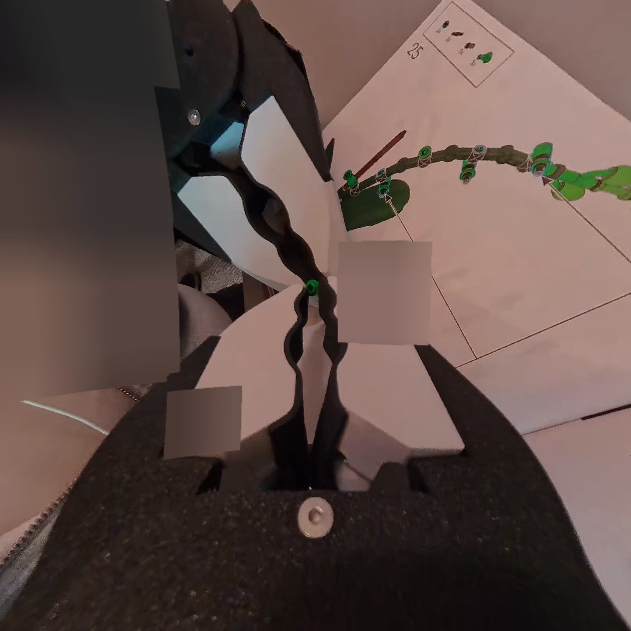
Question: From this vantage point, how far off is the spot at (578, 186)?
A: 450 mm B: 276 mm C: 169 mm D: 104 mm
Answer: D

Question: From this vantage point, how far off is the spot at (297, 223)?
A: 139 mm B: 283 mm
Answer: A

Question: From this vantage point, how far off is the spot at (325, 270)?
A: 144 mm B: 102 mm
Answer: A

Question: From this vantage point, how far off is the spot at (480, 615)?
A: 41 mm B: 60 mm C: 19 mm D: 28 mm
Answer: A

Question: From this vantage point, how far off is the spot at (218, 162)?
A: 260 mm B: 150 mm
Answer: B

